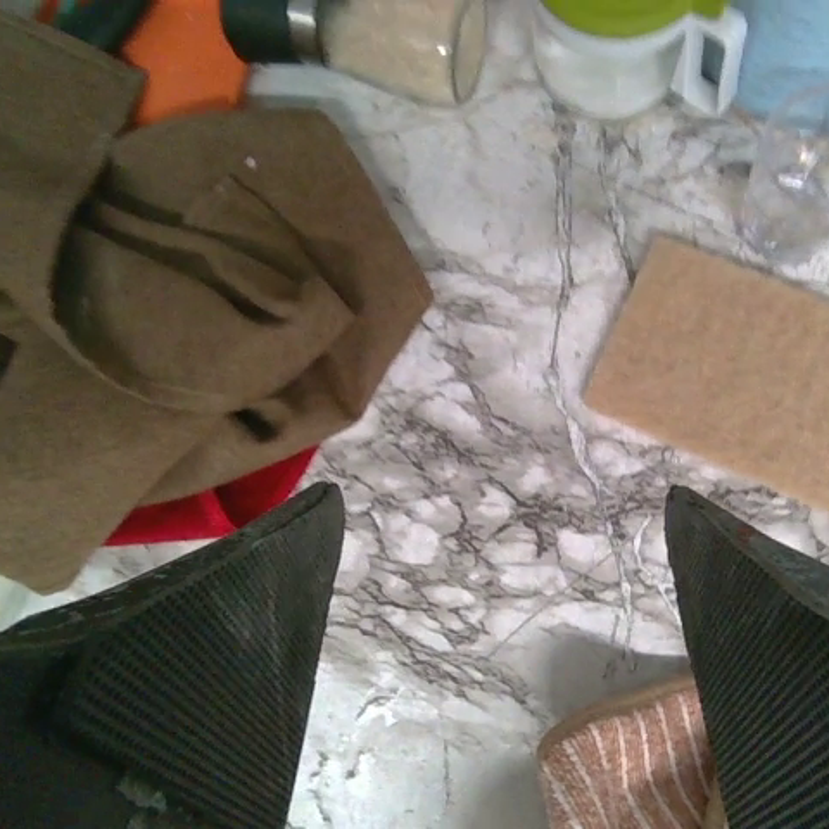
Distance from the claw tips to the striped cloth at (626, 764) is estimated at 196 millimeters.
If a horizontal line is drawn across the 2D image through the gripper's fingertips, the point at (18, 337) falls above it.
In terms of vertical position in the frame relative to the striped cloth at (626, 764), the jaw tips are further up.
